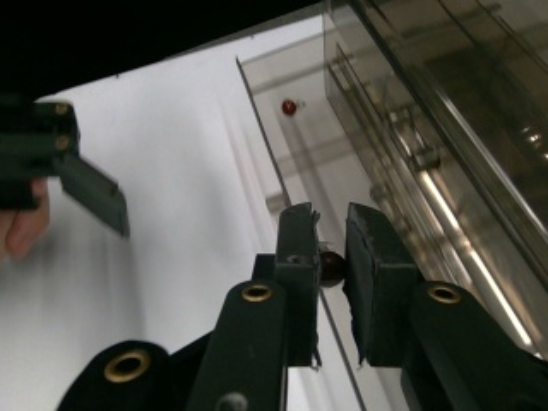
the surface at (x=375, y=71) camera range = 19.4 centimetres.
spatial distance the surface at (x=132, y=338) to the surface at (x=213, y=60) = 23.7 centimetres.
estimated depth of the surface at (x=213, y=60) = 33.5 centimetres.
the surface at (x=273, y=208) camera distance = 20.1 centimetres.
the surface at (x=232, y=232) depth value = 25.5 centimetres.
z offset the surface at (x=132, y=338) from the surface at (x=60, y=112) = 5.3 centimetres.
